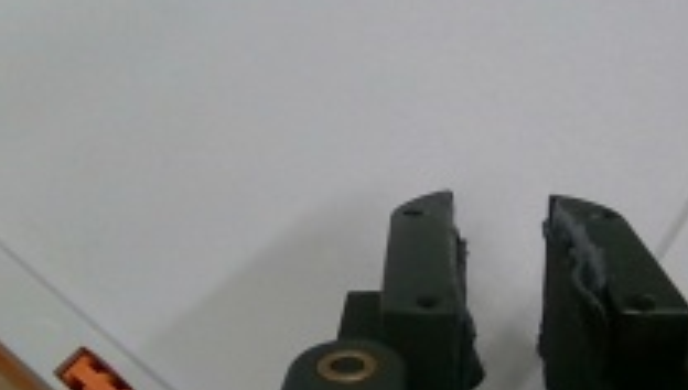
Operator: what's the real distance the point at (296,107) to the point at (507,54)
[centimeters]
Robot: approximately 4.3 cm
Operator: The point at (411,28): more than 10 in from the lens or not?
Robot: no
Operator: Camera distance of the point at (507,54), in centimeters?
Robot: approximately 13.7 cm
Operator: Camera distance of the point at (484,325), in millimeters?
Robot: approximately 97 mm
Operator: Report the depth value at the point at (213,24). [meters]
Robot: approximately 0.133 m
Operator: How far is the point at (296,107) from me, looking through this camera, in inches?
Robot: approximately 5.0 in
